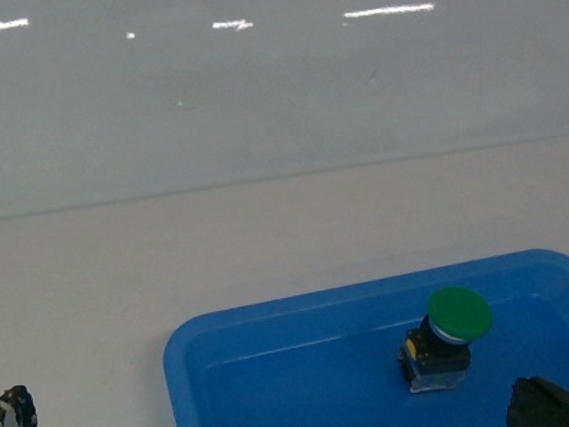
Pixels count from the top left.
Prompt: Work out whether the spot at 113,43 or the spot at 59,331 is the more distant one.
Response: The spot at 113,43.

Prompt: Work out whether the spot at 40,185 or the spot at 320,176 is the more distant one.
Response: The spot at 320,176.

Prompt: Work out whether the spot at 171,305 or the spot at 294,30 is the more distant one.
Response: The spot at 294,30.

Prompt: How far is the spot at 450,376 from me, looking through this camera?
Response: Around 14.8 inches.

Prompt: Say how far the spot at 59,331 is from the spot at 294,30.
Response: Around 12.3 inches.

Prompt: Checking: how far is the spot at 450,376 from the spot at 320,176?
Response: Around 9.3 inches.

